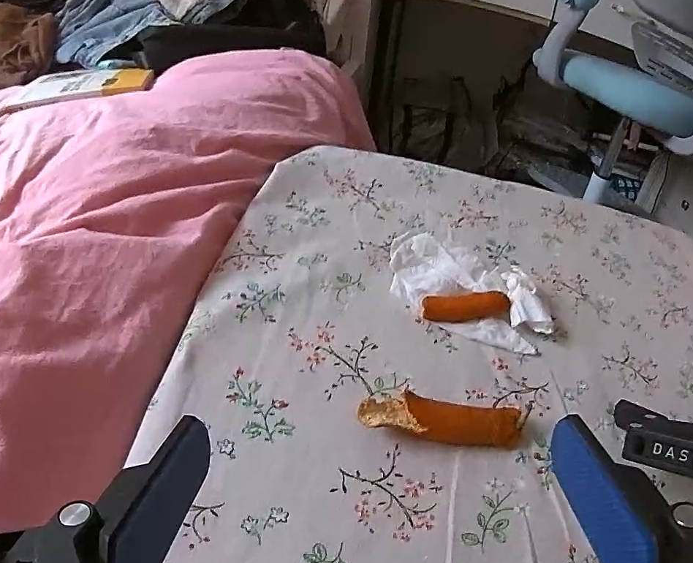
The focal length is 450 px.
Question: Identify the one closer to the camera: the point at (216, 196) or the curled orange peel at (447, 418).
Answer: The curled orange peel at (447, 418).

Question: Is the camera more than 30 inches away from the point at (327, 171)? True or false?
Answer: False.

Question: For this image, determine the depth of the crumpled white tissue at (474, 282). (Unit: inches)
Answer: Approx. 12.5 inches.

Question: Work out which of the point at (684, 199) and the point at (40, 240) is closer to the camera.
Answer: The point at (40, 240).

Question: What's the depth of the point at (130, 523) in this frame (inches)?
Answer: Approx. 2.7 inches.

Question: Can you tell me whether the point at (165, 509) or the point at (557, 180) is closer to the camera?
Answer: The point at (165, 509).

